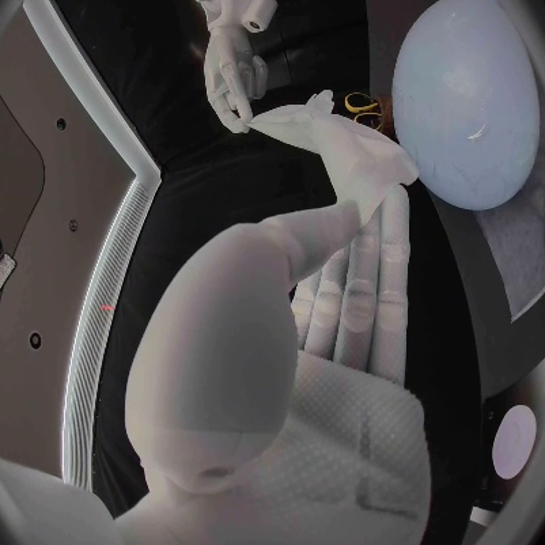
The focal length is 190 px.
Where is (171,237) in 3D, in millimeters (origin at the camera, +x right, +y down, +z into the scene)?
(-622, -173, 1036)

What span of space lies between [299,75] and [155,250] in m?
1.255

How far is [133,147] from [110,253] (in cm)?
65.9

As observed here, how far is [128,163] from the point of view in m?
1.008

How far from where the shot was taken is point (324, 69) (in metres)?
0.808

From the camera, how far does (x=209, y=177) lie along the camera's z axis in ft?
3.608

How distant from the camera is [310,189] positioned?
0.823m

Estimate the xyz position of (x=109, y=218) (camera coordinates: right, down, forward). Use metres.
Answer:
(-1.111, -0.289, 0.940)

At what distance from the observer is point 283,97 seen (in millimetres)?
975

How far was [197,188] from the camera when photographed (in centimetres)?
111.0

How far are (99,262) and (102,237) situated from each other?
14.6cm

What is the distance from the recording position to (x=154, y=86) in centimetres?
83.8

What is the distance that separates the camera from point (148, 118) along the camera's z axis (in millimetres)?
1009

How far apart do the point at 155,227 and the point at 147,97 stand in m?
0.777

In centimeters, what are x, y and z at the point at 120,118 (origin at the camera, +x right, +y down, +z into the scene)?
(-108.4, -87.7, 86.3)

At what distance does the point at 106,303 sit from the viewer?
2.956ft

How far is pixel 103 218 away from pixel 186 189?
2.018 ft

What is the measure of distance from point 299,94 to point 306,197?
2.062 feet
